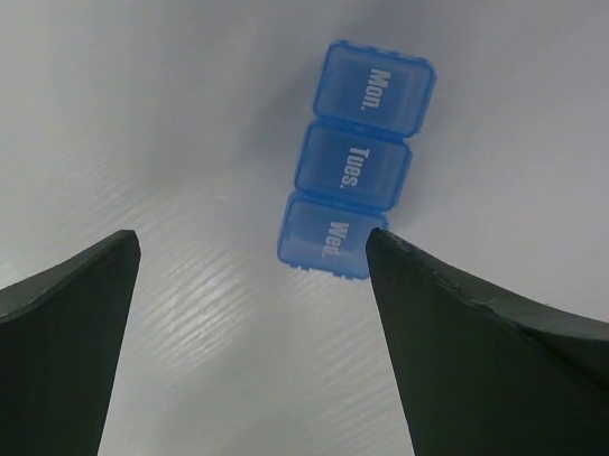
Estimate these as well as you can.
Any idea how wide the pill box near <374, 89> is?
0.028 m

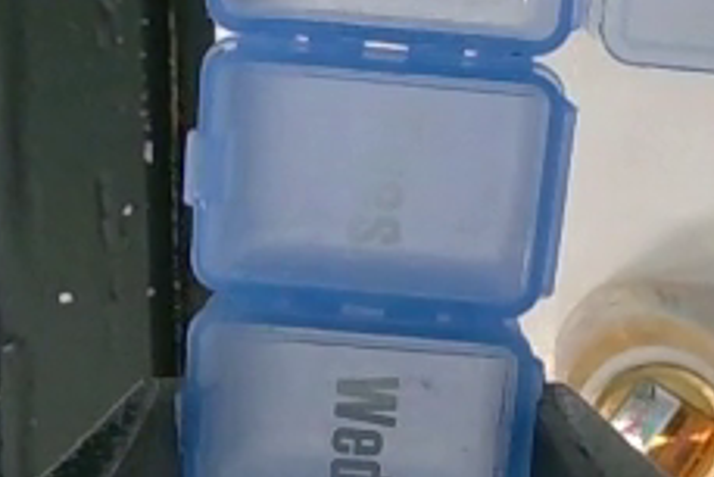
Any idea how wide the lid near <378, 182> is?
0.026 m

